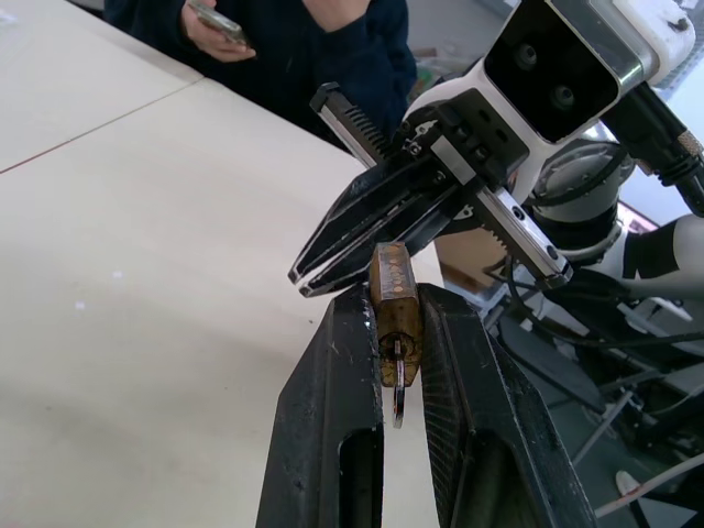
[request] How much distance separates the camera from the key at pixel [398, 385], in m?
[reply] 0.090 m.
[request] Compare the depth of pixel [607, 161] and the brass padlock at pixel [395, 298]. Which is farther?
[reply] Pixel [607, 161].
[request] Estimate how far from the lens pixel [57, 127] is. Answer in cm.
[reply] 36.3 cm.
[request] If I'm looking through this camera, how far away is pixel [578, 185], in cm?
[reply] 25.5 cm.
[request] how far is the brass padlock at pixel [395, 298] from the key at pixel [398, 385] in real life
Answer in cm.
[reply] 1.8 cm.
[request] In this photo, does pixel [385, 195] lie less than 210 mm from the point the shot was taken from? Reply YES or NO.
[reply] YES.
